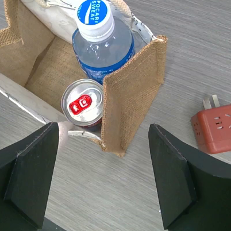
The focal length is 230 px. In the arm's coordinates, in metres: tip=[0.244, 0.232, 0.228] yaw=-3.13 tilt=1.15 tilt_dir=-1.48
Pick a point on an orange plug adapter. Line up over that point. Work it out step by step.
Orange plug adapter: pixel (222, 128)
Where the gripper would land: (130, 150)
Offset right in the image ≈ 0.120 m
Offset up in the image ≈ 0.022 m
Image right, in the arm's axes = (cos(yaw), sin(yaw)) = (cos(-3.13), sin(-3.13)) = (-1.000, -0.012)
Image up, in the arm's axes = (-sin(yaw), cos(yaw)) = (0.012, -1.000)
Move = offset right × image right + offset up × image up = 0.120 × (-1.000, -0.012) + 0.022 × (0.012, -1.000) = (-0.120, -0.023) m
Goal = tip + move = (0.244, 0.232) + (-0.120, -0.023) = (0.124, 0.209) m
Length of the move = √((-0.120)² + (-0.023)²) = 0.122 m
Already lined up (within 0.02 m)? 0.122 ≥ 0.02, so no
